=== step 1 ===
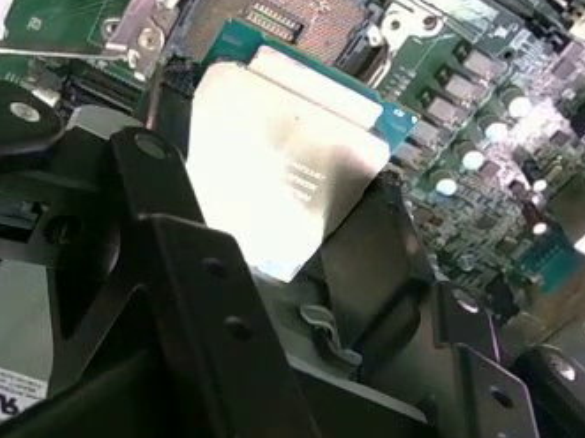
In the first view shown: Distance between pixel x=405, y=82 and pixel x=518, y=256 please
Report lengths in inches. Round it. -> Just about 4 inches.
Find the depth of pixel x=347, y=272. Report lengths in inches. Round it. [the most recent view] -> Roughly 6 inches from the viewpoint.
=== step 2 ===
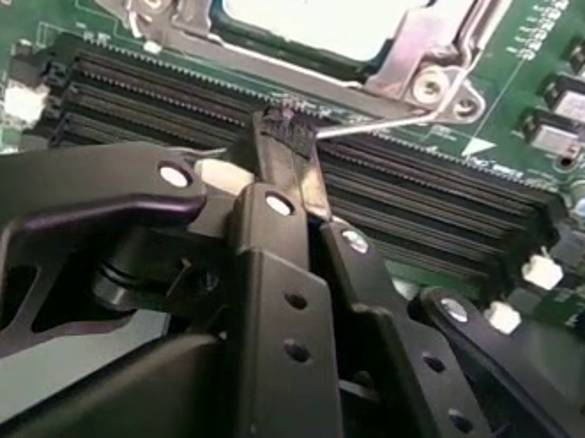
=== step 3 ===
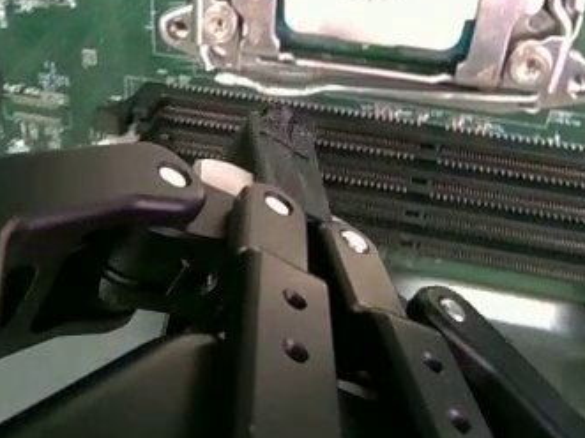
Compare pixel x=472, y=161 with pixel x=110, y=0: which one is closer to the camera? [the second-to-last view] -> Going with pixel x=110, y=0.
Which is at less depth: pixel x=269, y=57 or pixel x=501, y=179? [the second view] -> That's pixel x=269, y=57.
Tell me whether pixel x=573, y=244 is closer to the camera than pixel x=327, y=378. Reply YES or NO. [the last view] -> NO
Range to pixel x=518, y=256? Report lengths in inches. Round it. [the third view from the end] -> Around 12 inches.
